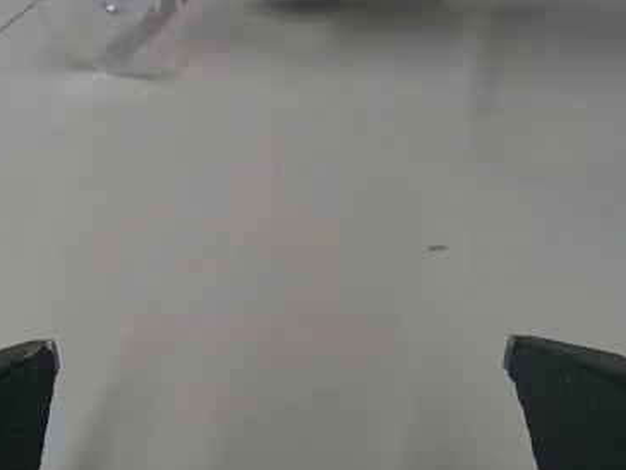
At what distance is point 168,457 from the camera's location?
0.15 meters

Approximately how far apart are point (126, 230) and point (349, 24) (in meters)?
0.15

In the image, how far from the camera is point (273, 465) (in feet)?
0.49

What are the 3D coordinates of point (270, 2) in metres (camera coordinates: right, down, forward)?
(-0.020, -0.106, 0.324)

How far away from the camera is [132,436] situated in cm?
15.5

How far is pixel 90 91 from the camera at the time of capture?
274mm

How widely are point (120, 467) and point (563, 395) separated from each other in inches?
4.00

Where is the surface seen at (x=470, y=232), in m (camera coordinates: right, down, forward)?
(0.046, 0.000, 0.209)

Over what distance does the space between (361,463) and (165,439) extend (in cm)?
4.6

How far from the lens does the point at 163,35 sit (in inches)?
11.25

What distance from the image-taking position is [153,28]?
285 millimetres

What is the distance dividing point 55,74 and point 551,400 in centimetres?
25.4

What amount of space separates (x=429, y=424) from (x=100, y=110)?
0.587 ft

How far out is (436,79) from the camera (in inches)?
10.76

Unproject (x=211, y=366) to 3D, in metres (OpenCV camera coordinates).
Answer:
(-0.026, 0.034, 0.171)

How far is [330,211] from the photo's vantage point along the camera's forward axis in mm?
217

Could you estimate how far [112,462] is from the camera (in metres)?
0.15
